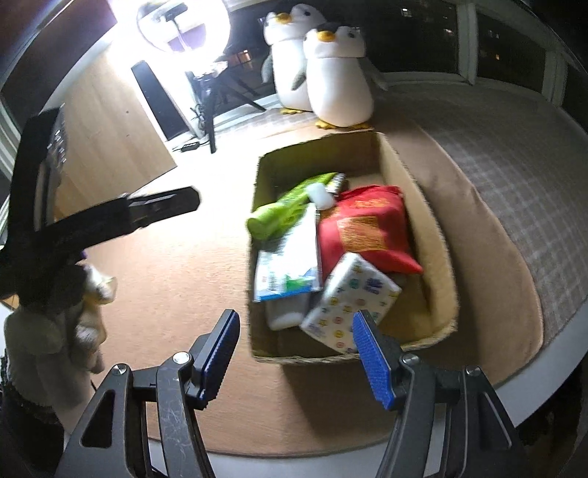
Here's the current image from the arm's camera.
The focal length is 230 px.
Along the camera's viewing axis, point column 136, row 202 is 10 centimeters out.
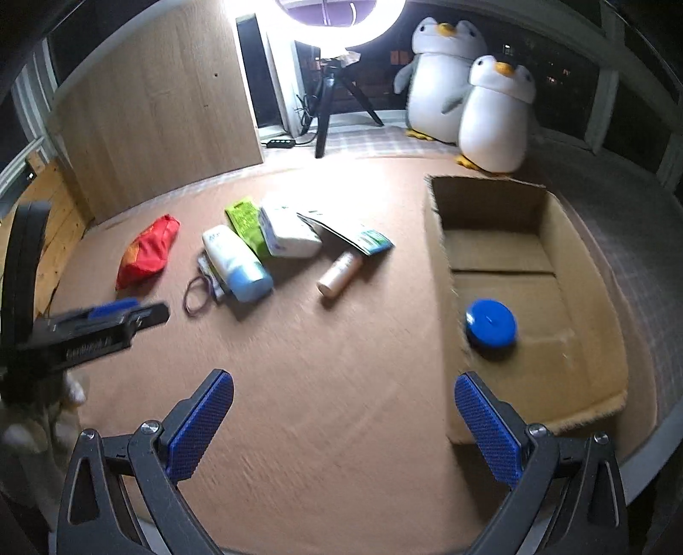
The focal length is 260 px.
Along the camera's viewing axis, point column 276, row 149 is 48 centimeters out.
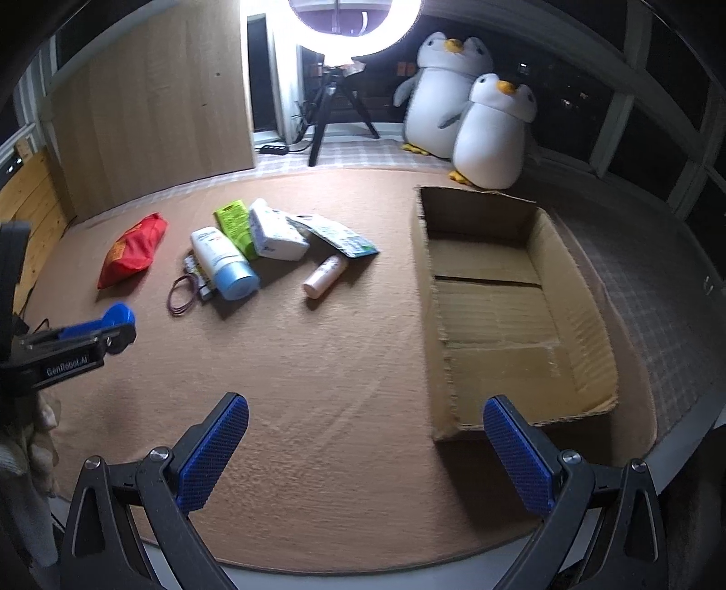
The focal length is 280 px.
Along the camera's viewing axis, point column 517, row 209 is 30 centimeters out.
